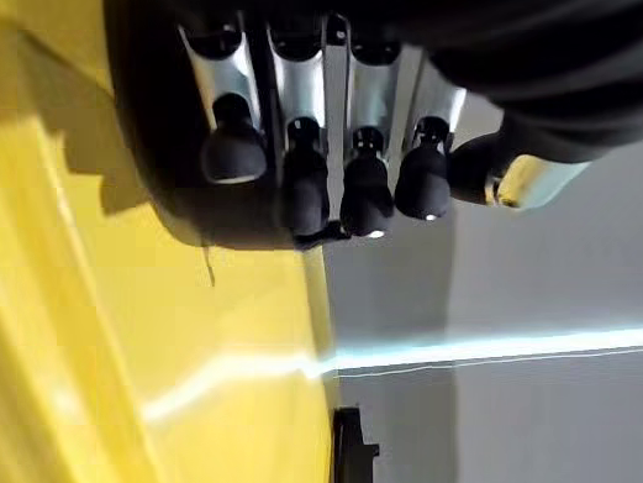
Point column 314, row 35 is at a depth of seventy-seven millimetres.
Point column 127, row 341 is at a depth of seventy-four millimetres.
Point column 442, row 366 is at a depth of seven hundred forty-six millimetres.
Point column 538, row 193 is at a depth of eighty-three millimetres.
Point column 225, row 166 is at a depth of eighty millimetres.
